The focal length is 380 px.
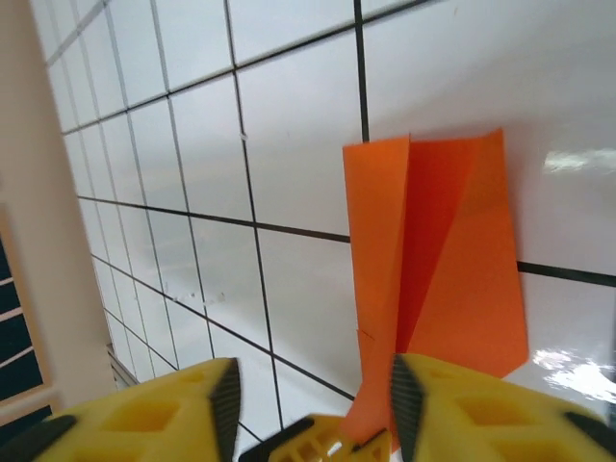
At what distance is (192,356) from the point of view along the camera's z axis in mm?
408

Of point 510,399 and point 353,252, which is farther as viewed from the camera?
point 353,252

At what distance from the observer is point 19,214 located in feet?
1.99

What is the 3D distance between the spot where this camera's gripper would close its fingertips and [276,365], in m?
0.20

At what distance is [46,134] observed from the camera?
0.61 metres

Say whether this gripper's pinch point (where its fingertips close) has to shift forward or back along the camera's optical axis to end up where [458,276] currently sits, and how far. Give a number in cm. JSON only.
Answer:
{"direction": "forward", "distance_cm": 6.3}

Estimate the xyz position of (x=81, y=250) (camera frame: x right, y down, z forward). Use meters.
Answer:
(-0.398, 0.027, 0.664)

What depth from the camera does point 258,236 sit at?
0.26 m

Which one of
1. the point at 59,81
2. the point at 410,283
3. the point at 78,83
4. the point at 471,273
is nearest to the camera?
the point at 471,273

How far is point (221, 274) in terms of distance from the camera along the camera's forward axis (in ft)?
1.03

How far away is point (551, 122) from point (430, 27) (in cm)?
5.8

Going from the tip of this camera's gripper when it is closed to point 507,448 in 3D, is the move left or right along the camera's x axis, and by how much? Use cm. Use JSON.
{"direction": "right", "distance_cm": 2.7}

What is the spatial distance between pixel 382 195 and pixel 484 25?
7.6 centimetres

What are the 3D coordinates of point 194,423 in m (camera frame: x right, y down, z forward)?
(-0.019, 0.032, 0.065)

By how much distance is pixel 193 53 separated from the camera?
0.879 ft

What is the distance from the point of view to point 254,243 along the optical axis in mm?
268

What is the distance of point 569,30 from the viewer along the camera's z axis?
11.4cm

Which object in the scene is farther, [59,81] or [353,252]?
[59,81]

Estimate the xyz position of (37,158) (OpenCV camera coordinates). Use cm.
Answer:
(-43.8, -12.4, 60.9)

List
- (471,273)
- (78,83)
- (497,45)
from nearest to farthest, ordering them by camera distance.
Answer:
(497,45) < (471,273) < (78,83)

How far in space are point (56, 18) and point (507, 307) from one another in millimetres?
605

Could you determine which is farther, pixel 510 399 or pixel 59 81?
pixel 59 81

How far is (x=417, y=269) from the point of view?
175 mm

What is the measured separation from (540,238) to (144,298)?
464mm

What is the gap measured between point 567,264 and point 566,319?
0.02 metres

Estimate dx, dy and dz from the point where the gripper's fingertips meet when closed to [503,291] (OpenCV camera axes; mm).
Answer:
(74, -13, 53)
